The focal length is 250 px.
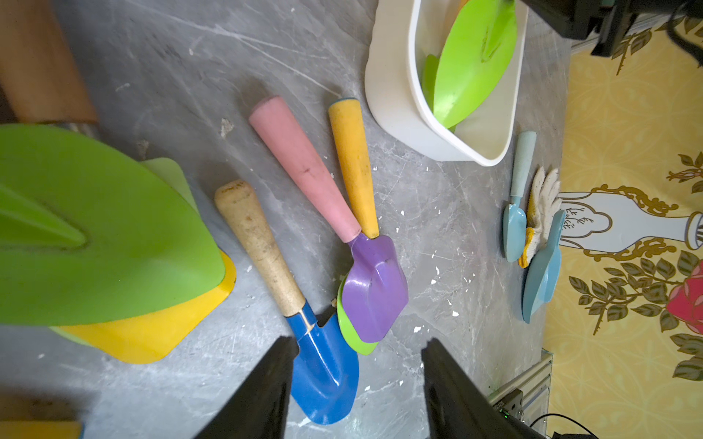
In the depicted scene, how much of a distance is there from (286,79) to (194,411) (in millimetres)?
212

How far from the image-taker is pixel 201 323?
0.151m

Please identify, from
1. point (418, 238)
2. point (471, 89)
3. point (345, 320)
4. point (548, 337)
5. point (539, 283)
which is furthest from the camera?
point (548, 337)

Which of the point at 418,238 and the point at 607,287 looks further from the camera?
the point at 607,287

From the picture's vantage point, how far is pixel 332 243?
20.6 cm

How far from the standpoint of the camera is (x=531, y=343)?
20.06 inches

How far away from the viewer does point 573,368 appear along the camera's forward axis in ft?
1.866

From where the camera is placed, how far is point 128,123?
12.7 centimetres

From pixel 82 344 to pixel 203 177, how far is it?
3.78 inches

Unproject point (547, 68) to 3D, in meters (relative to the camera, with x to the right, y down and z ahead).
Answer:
(0.397, -0.276, 0.497)

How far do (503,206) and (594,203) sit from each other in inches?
14.01

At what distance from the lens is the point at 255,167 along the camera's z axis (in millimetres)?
166

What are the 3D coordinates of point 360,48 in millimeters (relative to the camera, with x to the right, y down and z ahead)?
(7, -135, 214)

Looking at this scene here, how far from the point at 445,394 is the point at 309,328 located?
0.390 feet

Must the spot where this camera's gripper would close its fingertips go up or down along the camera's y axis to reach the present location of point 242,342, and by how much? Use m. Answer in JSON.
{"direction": "down", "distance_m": 0.032}

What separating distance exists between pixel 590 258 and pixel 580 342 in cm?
18.3

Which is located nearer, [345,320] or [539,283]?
[345,320]

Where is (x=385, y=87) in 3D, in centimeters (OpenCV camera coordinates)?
(2.6, -9.1, 19.1)

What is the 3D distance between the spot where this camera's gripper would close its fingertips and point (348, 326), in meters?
0.112

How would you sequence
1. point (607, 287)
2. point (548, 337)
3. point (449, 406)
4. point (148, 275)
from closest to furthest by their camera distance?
point (449, 406) → point (148, 275) → point (607, 287) → point (548, 337)

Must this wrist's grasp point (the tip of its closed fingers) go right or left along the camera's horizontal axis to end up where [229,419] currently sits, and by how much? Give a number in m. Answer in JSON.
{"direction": "left", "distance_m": 0.030}

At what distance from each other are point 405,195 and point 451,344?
0.207 metres

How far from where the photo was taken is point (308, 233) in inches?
7.58

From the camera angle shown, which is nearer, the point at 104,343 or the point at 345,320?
the point at 104,343

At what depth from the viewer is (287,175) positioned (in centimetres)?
18.0

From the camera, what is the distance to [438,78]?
0.697ft

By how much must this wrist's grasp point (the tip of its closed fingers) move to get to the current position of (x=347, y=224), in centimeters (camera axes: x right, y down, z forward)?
(-0.3, -4.3, 7.7)
